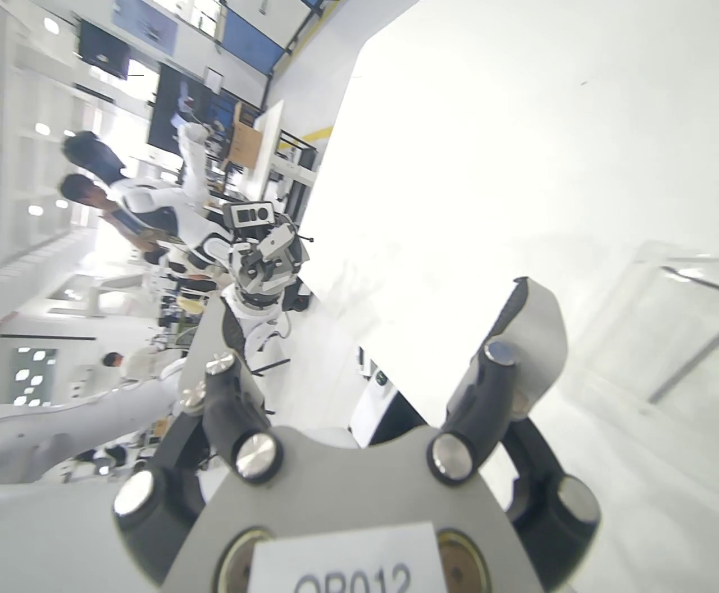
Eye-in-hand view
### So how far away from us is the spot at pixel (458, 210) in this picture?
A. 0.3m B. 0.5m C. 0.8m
A

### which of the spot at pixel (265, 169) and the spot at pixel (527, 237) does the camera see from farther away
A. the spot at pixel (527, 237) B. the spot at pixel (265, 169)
B

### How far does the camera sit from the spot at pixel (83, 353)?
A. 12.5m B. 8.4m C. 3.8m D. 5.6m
C

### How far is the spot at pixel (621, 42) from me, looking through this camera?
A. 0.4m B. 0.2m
B

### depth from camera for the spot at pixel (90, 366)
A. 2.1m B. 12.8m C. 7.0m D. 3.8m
D

